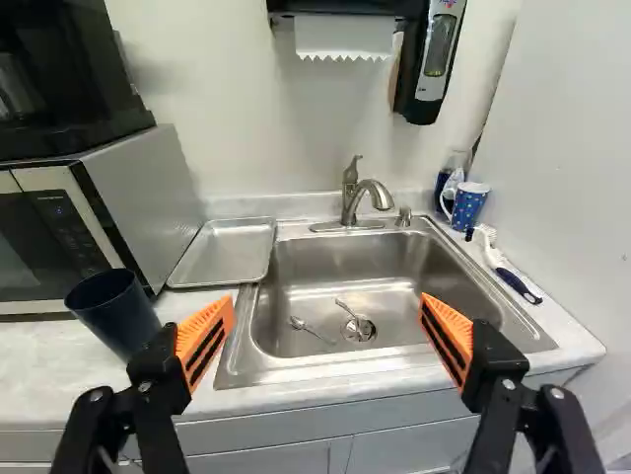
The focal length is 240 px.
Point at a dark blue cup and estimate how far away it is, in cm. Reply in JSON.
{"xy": [112, 314], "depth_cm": 33.1}
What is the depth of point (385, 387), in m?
0.404
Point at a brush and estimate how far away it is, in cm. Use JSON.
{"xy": [510, 275], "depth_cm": 57.5}
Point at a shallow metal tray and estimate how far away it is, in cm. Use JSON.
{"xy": [225, 252], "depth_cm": 70.6}
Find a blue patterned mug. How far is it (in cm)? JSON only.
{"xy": [471, 205], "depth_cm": 72.9}
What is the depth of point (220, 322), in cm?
16.2
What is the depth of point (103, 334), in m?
0.344
